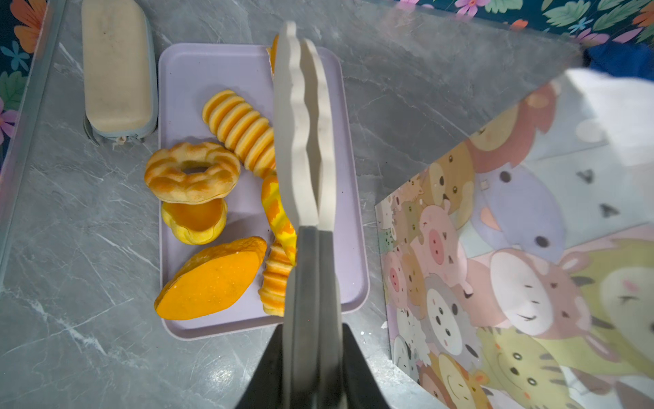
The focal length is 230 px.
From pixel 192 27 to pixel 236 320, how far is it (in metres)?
0.41

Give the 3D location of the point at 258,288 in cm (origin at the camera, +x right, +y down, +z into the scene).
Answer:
(-7.4, 10.2, 30.4)

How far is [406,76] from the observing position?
15.72 inches

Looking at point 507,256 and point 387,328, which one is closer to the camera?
point 507,256

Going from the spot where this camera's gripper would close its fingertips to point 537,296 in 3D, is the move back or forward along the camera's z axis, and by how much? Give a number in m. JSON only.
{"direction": "forward", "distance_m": 0.024}

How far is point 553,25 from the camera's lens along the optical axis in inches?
18.97

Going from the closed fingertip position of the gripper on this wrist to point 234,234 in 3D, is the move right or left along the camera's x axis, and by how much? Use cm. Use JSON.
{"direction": "left", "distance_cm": 10.6}

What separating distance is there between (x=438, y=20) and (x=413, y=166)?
0.938ft

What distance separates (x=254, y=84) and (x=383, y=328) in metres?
0.39

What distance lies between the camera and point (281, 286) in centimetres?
27.4

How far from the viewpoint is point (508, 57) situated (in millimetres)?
443

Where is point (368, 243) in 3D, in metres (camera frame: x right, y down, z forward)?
(0.081, 0.051, 0.340)

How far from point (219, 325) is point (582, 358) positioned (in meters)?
0.32

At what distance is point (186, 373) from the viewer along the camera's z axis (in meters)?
0.28

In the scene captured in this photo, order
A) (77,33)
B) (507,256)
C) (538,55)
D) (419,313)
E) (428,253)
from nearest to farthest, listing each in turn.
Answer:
(507,256), (428,253), (419,313), (77,33), (538,55)

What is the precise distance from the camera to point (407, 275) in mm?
255

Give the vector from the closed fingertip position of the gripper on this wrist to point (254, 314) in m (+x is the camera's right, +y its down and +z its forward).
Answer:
(-0.076, 0.081, 0.205)

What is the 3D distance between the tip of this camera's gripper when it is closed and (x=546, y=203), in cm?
12.5

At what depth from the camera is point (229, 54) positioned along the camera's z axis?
349 mm

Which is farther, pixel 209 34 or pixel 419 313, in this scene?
pixel 209 34

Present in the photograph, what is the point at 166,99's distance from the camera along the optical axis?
0.33 m

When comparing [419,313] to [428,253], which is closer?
[428,253]

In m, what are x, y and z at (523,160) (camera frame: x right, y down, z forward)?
(0.108, -0.023, 0.117)

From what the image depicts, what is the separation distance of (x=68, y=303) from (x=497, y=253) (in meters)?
0.44

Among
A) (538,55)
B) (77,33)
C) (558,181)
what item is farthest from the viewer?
(538,55)

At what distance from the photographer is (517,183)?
0.12 m

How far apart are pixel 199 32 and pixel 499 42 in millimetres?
551
